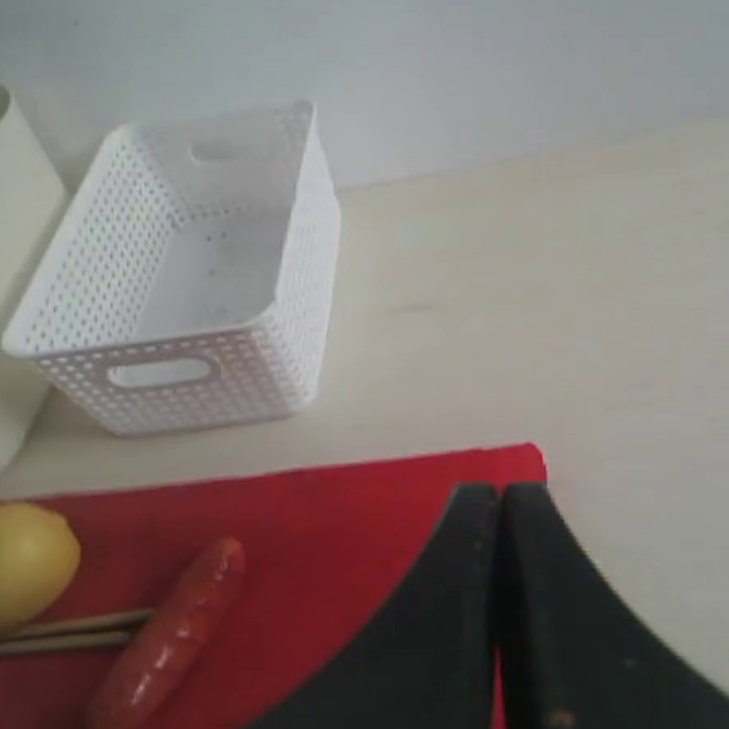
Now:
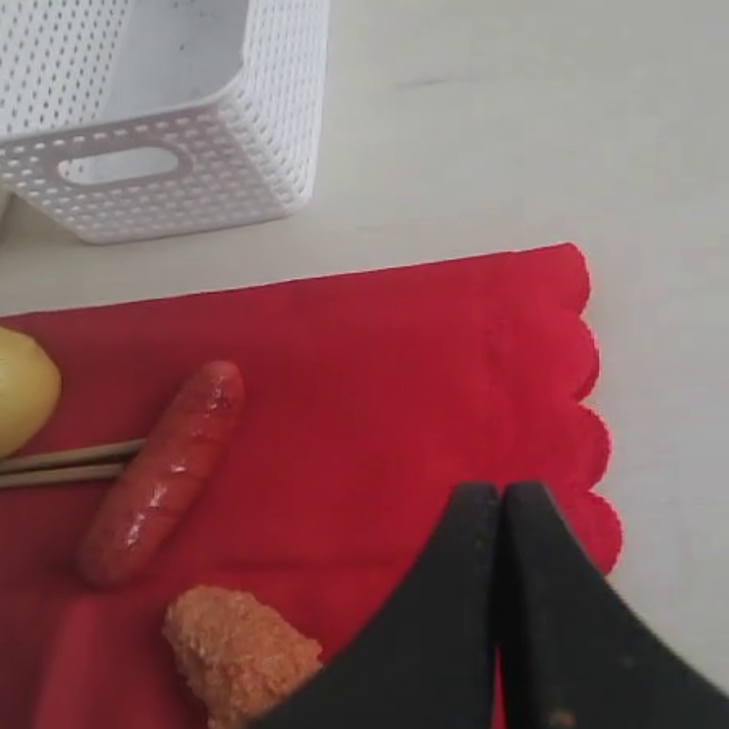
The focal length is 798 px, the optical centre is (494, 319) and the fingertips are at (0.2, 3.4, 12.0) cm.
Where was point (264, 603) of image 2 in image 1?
out of view
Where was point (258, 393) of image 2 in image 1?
[259, 567]
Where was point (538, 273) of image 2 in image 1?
[503, 467]
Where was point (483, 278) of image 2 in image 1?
[458, 470]
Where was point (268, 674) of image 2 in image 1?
out of view
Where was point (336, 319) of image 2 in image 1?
[332, 502]
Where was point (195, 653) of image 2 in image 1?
out of view
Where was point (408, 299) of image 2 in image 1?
[395, 486]
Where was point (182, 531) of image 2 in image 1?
[182, 692]
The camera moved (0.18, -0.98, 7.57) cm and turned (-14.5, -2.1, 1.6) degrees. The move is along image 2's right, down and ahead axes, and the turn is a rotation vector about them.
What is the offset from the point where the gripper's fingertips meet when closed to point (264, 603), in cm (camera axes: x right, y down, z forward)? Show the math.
Match in image 1: out of view, so can't triangulate
Depth ~ 30.2 cm
Right of the camera ~ -8.6 cm
Down from the camera ~ 10.6 cm
Offset = (right, down, depth) - fingertips = (-8.6, 10.6, 30.2) - (0.2, 3.4, 12.0) = (-8.8, 7.2, 18.2) cm
If I closed now, would that point be between the fingertips? no
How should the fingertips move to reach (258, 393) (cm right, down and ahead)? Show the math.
Match in image 1: (259, 567)
Lens distortion: small
Corrected for the turn = (259, 567) rotated by (14.5, 2.1, -1.6) degrees = (304, 362)
Shift in x = 304 - 258 = 46 px
Pixels from centre = 304 - 494 = -190 px
Depth = (focal length * move right - pixels from centre * move ahead) / shift = (798 * 0.18 - (-190) * 7.57) / 46 = (143.64 - (-1438.3)) / 46 = 1581.94 / 46 = 34.4 cm
Right of the camera = (x - centre x) * depth / focal length = (258 - 494) * 34.4 / 798 = -10.2 cm
Down from the camera = (y - centre y) * depth / focal length = (393 - 319) * 34.4 / 798 = 3.2 cm
Offset = (right, down, depth) - fingertips = (-10.2, 3.2, 34.4) - (0.2, 3.4, 12.0) = (-10.4, -0.2, 22.4) cm
If I closed now, would that point be between the fingertips? no
